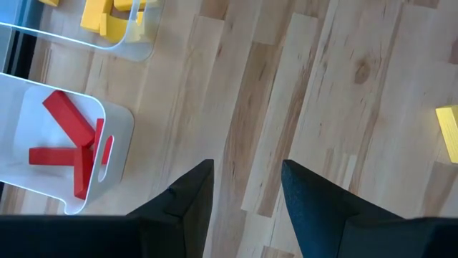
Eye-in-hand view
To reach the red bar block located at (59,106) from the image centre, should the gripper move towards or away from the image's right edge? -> away from
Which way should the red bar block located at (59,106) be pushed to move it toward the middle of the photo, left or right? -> right
